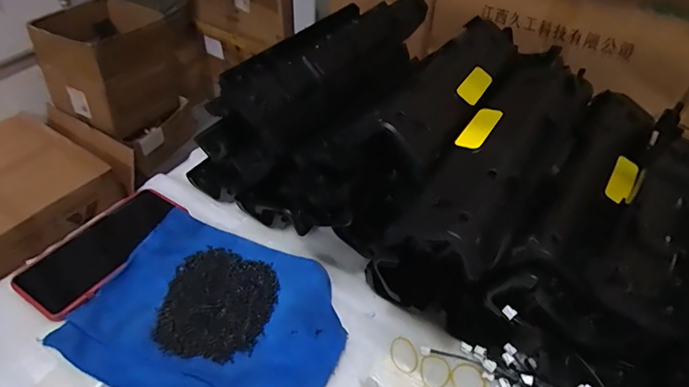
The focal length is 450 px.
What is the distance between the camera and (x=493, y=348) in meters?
0.409

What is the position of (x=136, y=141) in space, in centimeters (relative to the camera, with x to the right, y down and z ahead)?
(-74.3, -18.9, 164.8)

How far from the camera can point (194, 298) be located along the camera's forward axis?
443mm

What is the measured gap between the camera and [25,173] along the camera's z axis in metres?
1.408

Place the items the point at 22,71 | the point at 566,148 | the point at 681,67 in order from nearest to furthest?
the point at 566,148
the point at 681,67
the point at 22,71

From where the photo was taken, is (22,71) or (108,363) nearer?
(108,363)

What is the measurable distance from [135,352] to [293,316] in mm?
141

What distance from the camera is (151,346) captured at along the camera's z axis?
0.415 m

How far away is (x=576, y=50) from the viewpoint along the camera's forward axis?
35.87 inches

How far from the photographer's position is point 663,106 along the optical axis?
34.52 inches

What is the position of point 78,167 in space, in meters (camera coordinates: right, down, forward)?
(-0.834, -0.082, 1.455)

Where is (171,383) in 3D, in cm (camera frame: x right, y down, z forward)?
(-14.7, 16.2, 39.7)

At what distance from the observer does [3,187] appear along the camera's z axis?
1380 mm

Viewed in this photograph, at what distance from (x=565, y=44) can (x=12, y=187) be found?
1.553 meters

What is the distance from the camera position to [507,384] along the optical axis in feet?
1.304

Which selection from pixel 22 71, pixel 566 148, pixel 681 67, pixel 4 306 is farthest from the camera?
pixel 22 71

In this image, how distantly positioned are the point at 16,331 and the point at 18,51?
4.188ft

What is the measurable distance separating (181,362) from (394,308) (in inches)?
7.97

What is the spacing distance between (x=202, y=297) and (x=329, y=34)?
1.036 ft

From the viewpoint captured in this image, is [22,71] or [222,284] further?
[22,71]

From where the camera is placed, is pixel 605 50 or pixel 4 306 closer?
pixel 4 306

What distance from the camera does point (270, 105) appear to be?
0.460 meters
